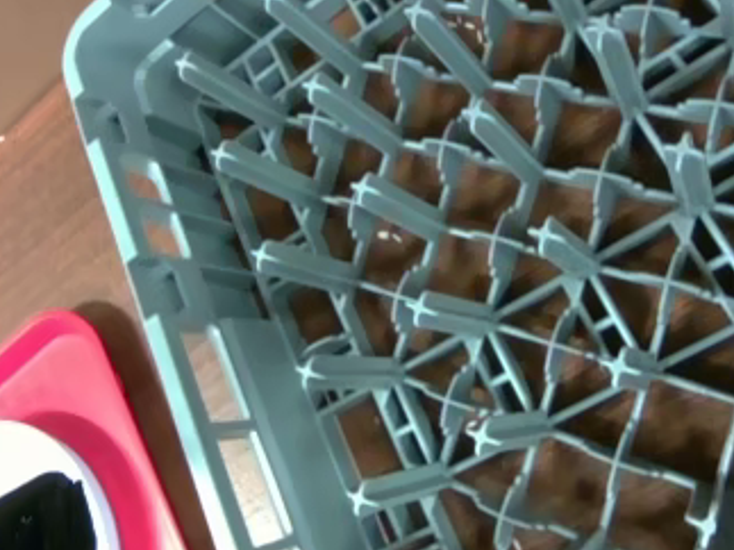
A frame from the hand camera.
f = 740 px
camera-to-pixel (157, 67) distance:
16 in.
pixel (723, 148) / pixel (662, 380) distance:
4 in.
pixel (555, 44) depth:
14 in.
depth excess of pixel (421, 67) over pixel (723, 148):
3 in.
3D distance between pixel (260, 430) and pixel (421, 67):
8 in.
depth offset pixel (271, 428) relative to pixel (662, 380):
2 in.
distance from camera to pixel (260, 430):
13 in.
